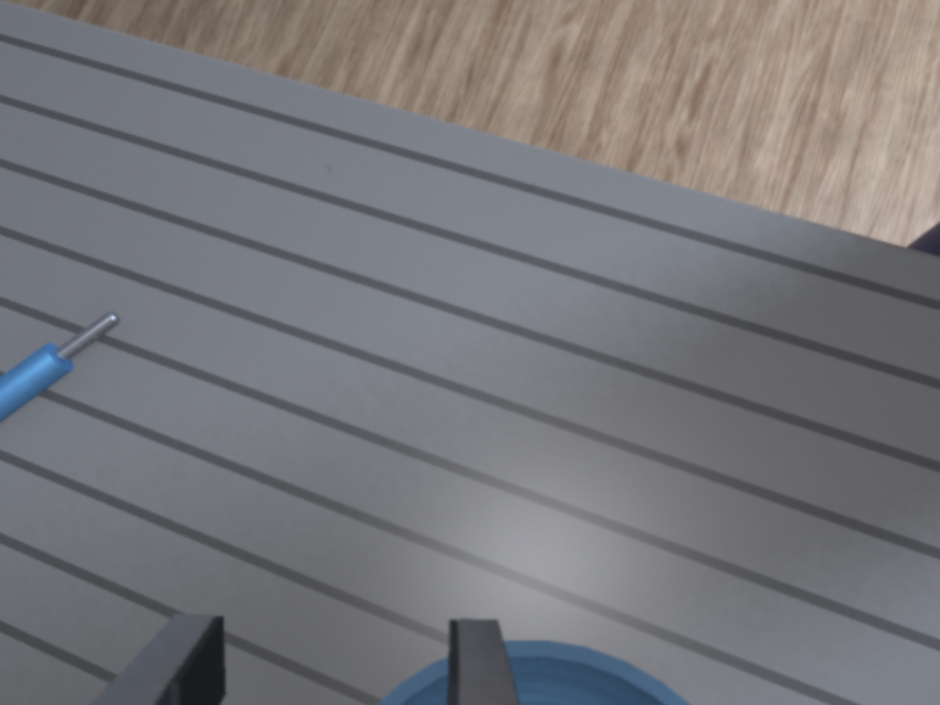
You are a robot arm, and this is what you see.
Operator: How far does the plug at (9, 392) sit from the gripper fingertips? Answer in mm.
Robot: 116
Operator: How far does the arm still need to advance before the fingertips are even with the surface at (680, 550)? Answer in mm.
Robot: 34
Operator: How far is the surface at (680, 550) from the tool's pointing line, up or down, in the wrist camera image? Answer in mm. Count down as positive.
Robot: -5
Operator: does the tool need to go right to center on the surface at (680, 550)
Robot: Yep
